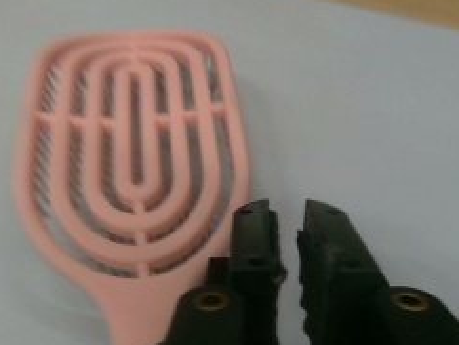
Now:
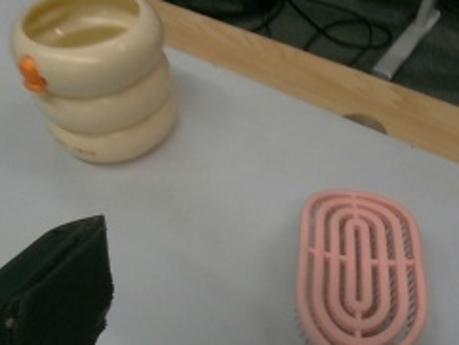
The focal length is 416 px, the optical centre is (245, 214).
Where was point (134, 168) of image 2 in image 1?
out of view
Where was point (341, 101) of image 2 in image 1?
out of view
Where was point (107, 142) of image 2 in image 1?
out of view
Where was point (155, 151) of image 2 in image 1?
out of view
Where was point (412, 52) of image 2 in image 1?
out of view
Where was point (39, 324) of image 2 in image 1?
on the gripper
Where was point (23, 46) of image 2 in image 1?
out of view
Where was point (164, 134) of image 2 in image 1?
out of view
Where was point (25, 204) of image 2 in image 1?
out of view
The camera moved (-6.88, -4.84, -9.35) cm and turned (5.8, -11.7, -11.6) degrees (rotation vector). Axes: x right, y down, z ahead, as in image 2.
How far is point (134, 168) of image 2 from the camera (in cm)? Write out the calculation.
In image 1: out of view, so can't triangulate
Estimated depth ≈ 32.7 cm
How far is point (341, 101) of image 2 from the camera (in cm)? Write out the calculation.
In image 1: out of view, so can't triangulate
Estimated depth ≈ 40.3 cm
